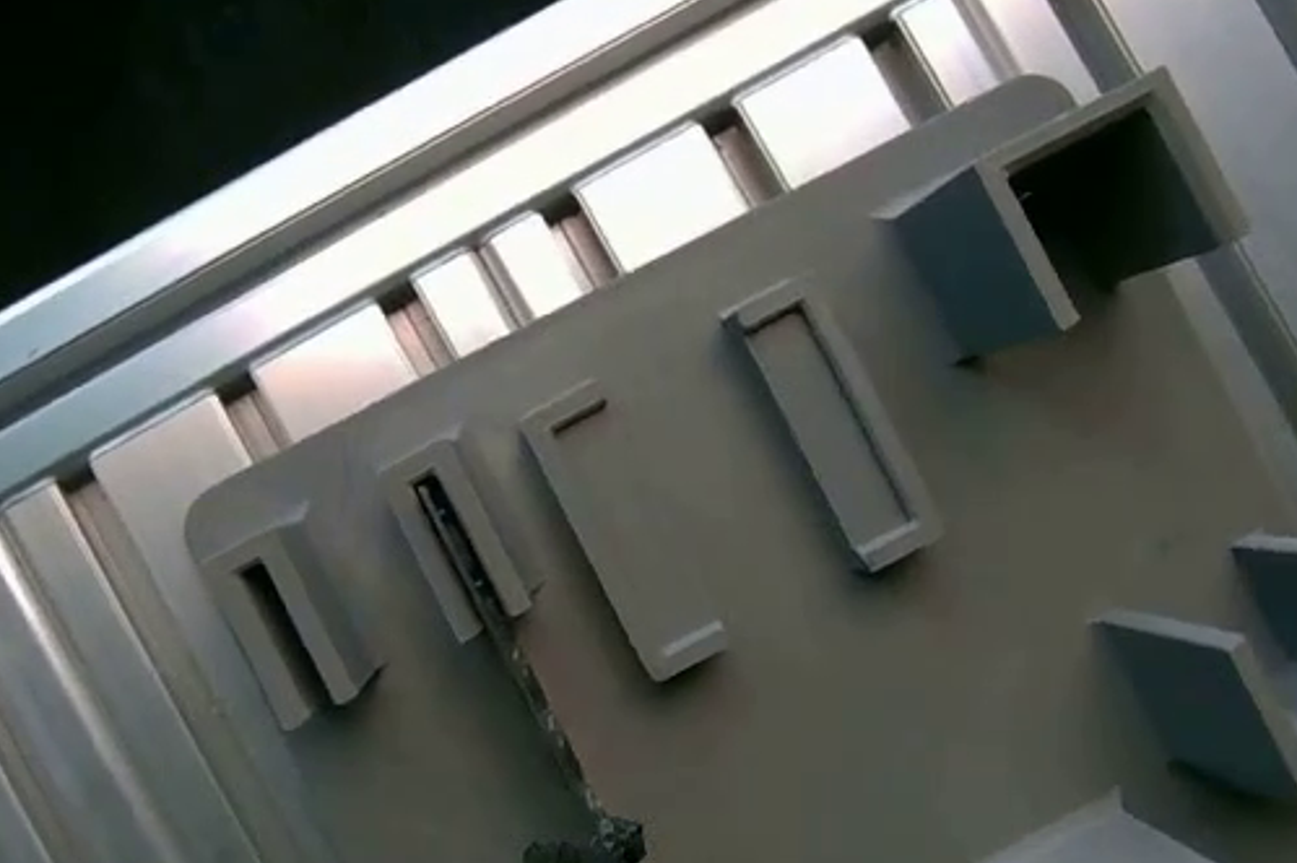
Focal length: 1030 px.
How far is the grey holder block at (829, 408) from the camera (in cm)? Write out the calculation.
Physical size ≈ 5.7 cm
Edge pixels: (767, 293), (906, 551)
Size in the image = √((906 - 767)² + (551 - 293)²) = 293 px
Distance from the camera = focal length × physical size / size in the image = 1030 × 5.7 / 293 = 20.0 cm
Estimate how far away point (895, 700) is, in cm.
21.1
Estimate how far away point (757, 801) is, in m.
0.212
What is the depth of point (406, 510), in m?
0.190
